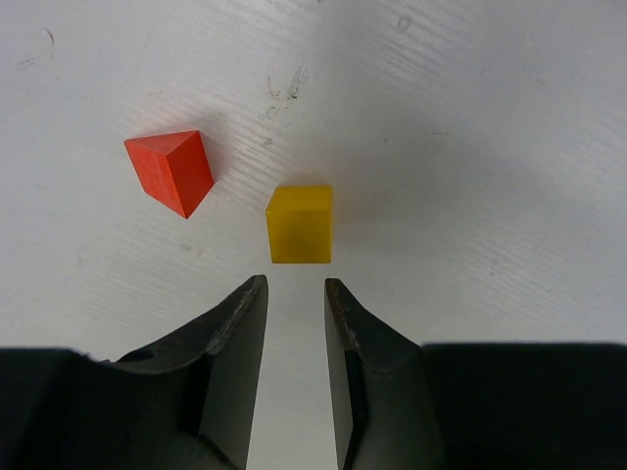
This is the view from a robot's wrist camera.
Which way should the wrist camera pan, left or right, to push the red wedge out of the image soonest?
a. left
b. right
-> b
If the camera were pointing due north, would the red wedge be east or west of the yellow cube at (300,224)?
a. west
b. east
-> a
